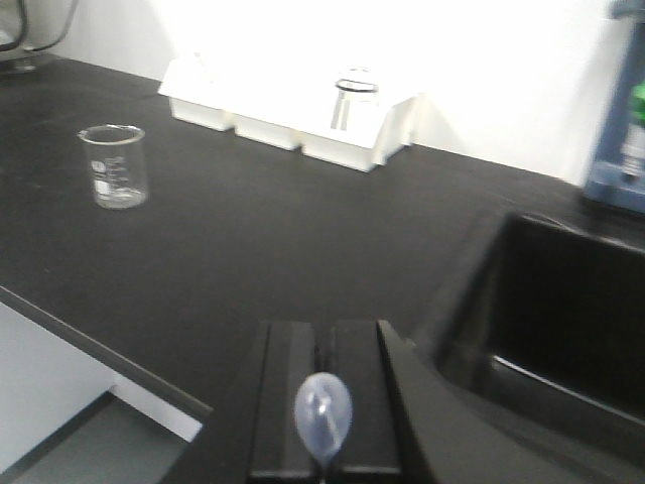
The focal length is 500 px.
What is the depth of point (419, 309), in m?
0.521
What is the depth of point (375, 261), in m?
0.596
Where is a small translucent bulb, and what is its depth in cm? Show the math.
Location: (324, 414)
Endpoints: (295, 421), (351, 421)
Span in pixels = 351 - 295 = 56 px
True span ≈ 1.0 cm
Distance from the camera = focal length · true span / span in pixels = 500 · 1.0 / 56 = 8.9 cm
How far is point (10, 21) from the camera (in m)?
1.205
